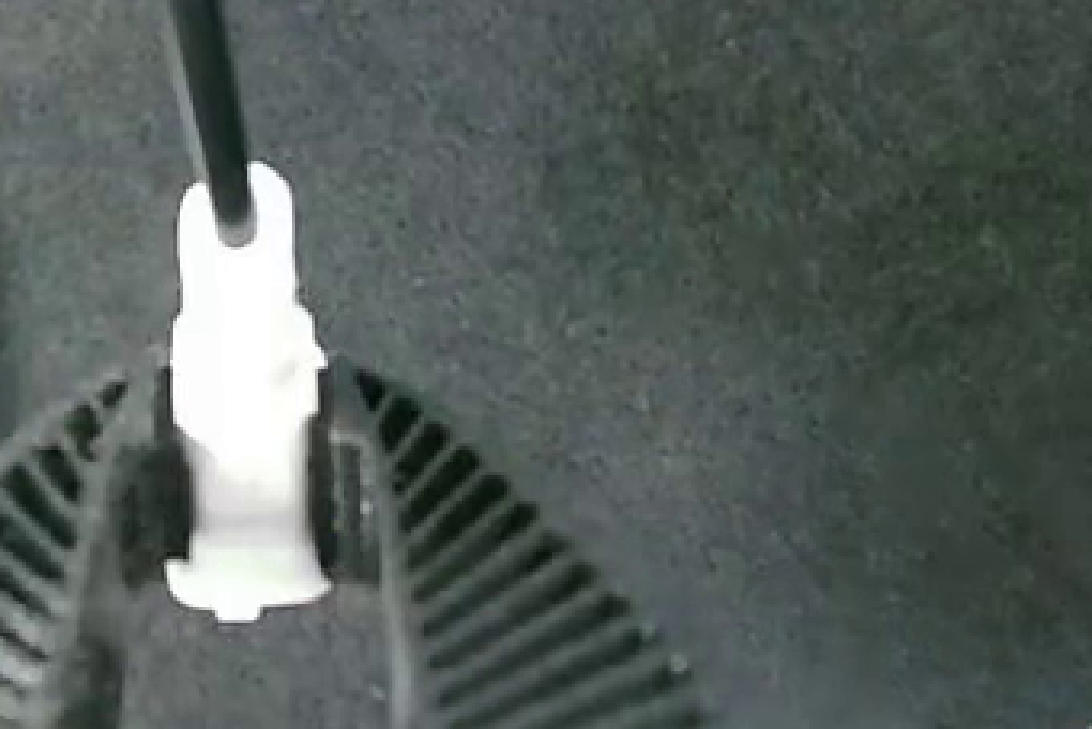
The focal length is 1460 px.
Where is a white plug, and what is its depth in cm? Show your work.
Location: (248, 358)
Endpoints: (172, 395), (317, 391)
Size in pixels = sqrt((317 - 172)^2 + (395 - 391)^2) = 145 px
Real size: about 1.2 cm
Depth = focal length * real size / size in pixels = 1460 * 1.2 / 145 = 12.1 cm
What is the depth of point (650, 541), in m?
0.175
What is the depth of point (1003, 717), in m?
0.160
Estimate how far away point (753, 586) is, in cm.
17.0
